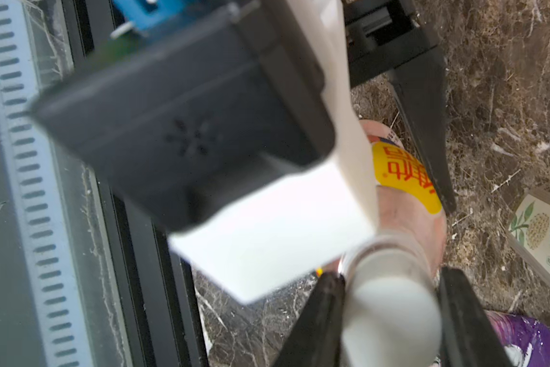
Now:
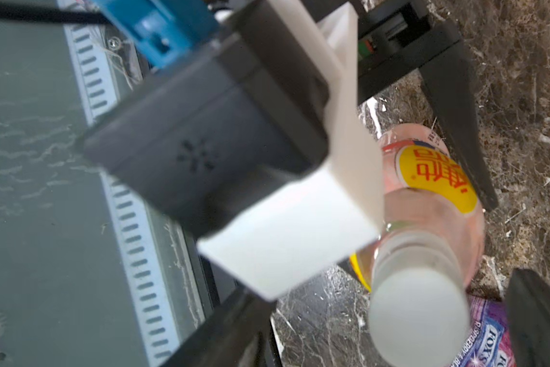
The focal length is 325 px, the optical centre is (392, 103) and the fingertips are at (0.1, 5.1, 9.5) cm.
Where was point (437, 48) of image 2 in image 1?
[416, 49]
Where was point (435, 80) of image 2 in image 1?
[411, 80]
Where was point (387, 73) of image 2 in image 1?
[366, 68]
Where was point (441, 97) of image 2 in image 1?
[413, 98]
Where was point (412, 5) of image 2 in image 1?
[400, 1]
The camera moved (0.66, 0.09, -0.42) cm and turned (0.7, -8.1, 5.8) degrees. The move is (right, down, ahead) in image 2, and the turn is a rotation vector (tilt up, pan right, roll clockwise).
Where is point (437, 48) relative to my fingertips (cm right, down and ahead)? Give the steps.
Match in image 1: (416, 49)
Lens distortion: small
Without the rotation = (416, 49) rotated by (-0.7, 8.1, -5.8) degrees = (457, 48)
Parallax in x = 457 - 437 = 20 px
Pixels from centre = 457 - 392 = 65 px
Depth = (focal length * move right - pixels from centre * move ahead) / parallax = (325 * 0.66 - 65 * (-0.42)) / 20 = (214.5 - (-27.3)) / 20 = 241.8 / 20 = 12.1 cm
Right of the camera = (x - centre x) * depth / focal length = (437 - 392) * 12.1 / 325 = 1.7 cm
Down from the camera = (y - centre y) * depth / focal length = (48 - 103) * 12.1 / 325 = -2.0 cm
Offset = (right, down, depth) - fingertips = (1.7, -2.0, 12.1) - (0.1, 5.1, 9.5) = (1.6, -7.1, 2.6) cm
If I closed now, would that point be between the fingertips? no
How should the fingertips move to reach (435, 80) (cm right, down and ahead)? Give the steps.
Match in image 1: (411, 80)
Lens distortion: small
Without the rotation = (411, 80) rotated by (-0.7, 8.1, -5.8) degrees = (455, 79)
Parallax in x = 455 - 435 = 20 px
Pixels from centre = 455 - 392 = 63 px
Depth = (focal length * move right - pixels from centre * move ahead) / parallax = (325 * 0.66 - 63 * (-0.42)) / 20 = (214.5 - (-26.46)) / 20 = 240.96 / 20 = 12.0 cm
Right of the camera = (x - centre x) * depth / focal length = (435 - 392) * 12.0 / 325 = 1.6 cm
Down from the camera = (y - centre y) * depth / focal length = (80 - 103) * 12.0 / 325 = -0.8 cm
Offset = (right, down, depth) - fingertips = (1.6, -0.8, 12.0) - (0.1, 5.1, 9.5) = (1.5, -5.9, 2.5) cm
If I closed now, would that point be between the fingertips? no
